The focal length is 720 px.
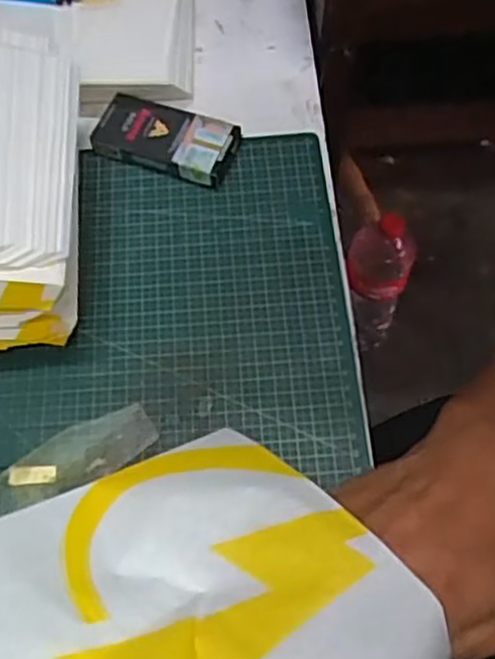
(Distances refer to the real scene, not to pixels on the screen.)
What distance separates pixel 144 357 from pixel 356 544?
19.1 cm

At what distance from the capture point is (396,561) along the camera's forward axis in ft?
0.981

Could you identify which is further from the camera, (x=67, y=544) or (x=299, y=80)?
(x=299, y=80)

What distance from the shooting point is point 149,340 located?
451 mm

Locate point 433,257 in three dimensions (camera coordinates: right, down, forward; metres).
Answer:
(0.314, -0.123, 1.241)

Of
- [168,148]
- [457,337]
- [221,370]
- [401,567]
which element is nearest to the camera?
[401,567]

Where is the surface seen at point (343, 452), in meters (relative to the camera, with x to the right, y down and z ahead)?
(0.055, 0.070, 0.417)

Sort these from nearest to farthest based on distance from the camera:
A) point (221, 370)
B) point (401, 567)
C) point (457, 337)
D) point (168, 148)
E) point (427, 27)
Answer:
1. point (401, 567)
2. point (221, 370)
3. point (168, 148)
4. point (427, 27)
5. point (457, 337)

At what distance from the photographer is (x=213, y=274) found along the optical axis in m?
0.470

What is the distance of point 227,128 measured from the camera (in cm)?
49.8

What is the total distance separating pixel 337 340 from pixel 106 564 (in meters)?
0.205

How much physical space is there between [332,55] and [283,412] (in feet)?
1.008

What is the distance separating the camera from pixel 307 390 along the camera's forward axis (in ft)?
1.426

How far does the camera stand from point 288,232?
48.3cm

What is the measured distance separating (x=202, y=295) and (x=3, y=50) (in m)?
0.197

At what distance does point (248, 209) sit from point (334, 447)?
0.571 ft

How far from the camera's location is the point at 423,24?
0.549 meters

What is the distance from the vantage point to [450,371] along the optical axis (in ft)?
3.796

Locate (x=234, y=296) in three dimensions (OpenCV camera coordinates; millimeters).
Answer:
(-8, -21, 463)

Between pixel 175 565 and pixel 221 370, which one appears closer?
pixel 175 565

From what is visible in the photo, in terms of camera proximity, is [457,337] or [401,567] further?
[457,337]

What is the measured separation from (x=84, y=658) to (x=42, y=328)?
209 millimetres

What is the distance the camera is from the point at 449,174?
4.214ft
